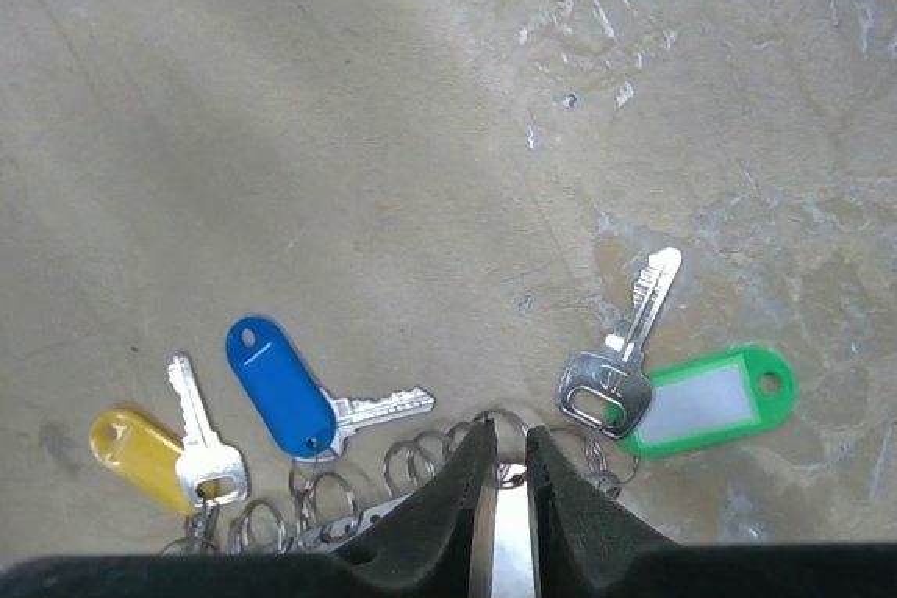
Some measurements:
- What's the distance from the claw tips to the yellow key near (130, 445) (centimeters)? Roughly is fine. Leave out the unit.
= 15
